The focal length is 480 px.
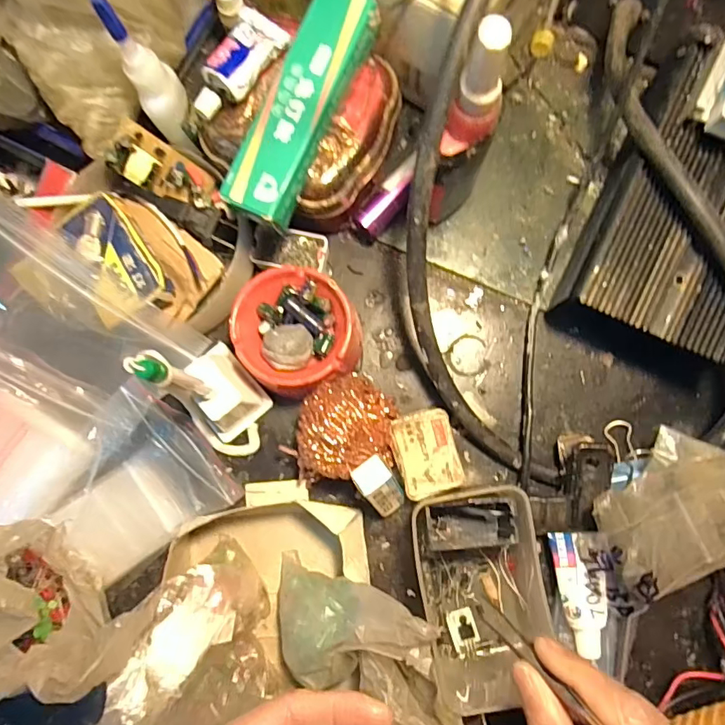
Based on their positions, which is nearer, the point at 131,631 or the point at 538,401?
the point at 131,631

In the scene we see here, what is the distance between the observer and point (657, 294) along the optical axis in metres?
0.291

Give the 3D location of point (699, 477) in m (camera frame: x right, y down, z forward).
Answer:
(0.198, 0.067, 0.273)

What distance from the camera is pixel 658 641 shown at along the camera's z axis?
0.323 m

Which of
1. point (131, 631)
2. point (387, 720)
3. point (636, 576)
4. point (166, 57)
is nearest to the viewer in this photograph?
point (387, 720)

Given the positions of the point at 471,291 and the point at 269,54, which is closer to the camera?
the point at 269,54

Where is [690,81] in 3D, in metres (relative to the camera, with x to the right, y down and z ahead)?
(0.208, -0.178, 0.301)

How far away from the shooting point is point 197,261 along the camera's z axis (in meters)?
0.331

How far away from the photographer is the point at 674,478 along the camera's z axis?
10.89 inches

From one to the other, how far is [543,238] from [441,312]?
92 mm

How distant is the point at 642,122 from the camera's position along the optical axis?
0.287 m

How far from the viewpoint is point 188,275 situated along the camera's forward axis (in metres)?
0.336

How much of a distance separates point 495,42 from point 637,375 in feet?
0.805

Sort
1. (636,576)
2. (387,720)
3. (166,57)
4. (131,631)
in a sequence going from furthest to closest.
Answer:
(166,57) > (636,576) > (131,631) > (387,720)

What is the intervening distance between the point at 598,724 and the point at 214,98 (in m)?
0.383

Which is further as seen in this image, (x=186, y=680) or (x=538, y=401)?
(x=538, y=401)

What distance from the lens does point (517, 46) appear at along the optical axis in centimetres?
37.0

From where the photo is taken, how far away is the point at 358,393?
325 mm

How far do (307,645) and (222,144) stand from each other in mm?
313

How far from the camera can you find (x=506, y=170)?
1.179ft

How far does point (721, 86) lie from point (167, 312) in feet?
1.212

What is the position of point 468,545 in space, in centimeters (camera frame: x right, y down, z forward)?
(7.3, 12.5, 32.4)

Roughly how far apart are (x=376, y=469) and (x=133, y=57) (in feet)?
0.924
